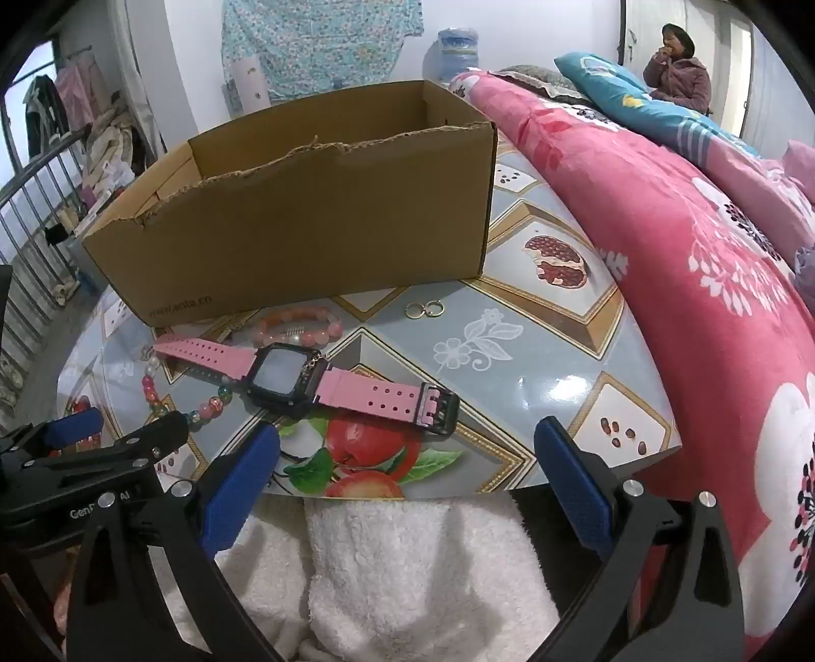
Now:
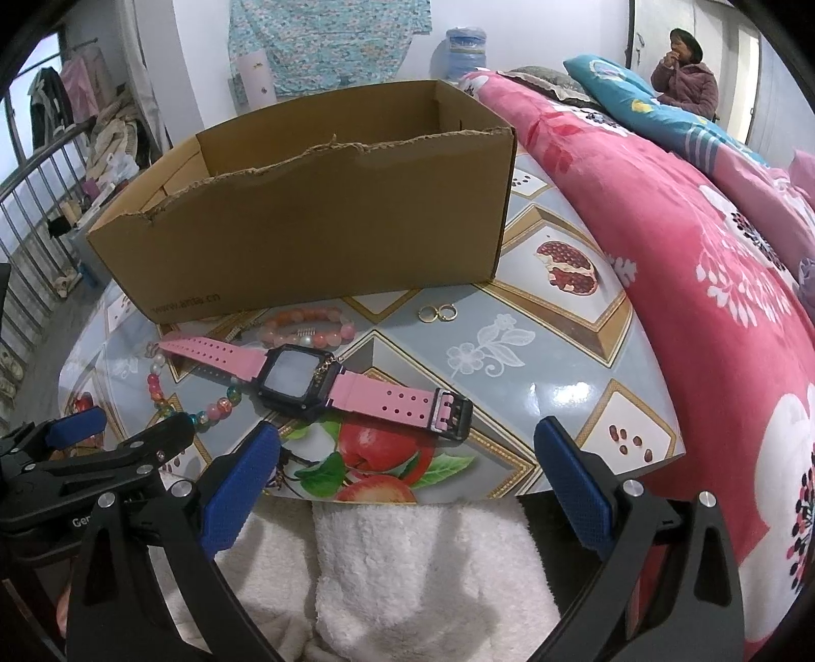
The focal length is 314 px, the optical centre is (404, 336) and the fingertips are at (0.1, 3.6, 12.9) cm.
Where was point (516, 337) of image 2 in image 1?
[504, 331]
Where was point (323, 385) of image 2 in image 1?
[310, 382]
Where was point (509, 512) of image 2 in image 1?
[501, 508]
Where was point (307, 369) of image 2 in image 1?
[295, 367]
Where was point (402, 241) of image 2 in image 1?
[386, 239]
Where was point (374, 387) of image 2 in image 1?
[360, 383]
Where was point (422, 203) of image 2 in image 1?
[404, 200]
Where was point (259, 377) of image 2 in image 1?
[248, 375]
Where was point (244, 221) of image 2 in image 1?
[232, 223]
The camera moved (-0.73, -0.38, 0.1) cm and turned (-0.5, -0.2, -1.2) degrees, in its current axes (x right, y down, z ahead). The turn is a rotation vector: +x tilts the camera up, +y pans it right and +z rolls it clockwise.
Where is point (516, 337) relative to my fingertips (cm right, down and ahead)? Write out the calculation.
Match in image 1: (504, 331)
Lens distortion: too large to triangulate
Depth by eye ≈ 18.8 cm
Right of the camera ≈ 7.1 cm
Down from the camera ≈ 0.1 cm
From the fingertips = (right, down, depth) − fingertips = (7.1, 0.1, 18.8) − (0.1, 3.6, 12.9) = (7.0, -3.5, 5.9) cm
Would the fingertips close on that exact spot? no
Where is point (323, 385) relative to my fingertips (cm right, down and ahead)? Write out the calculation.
Match in image 1: (310, 382)
Lens distortion: small
With the camera's turn undone = (310, 382) rotated by (0.5, 0.2, 1.2) degrees = (310, 377)
Parallax in x = 310 − 323 = -13 px
Pixels from centre = 310 − 404 = -94 px
Depth = (focal length × move right − pixels from centre × move ahead) ÷ parallax = (314 × (-0.73) − (-94) × 0.1) ÷ (-13) = (-229.22 − (-9.4)) ÷ (-13) = -219.82 ÷ (-13) = 16.9 cm
Right of the camera ≈ -4.5 cm
Down from the camera ≈ 2.7 cm
From the fingertips = (right, down, depth) − fingertips = (-4.5, 2.7, 16.9) − (0.1, 3.6, 12.9) = (-4.6, -0.9, 4.0) cm
Would the fingertips close on that exact spot? no
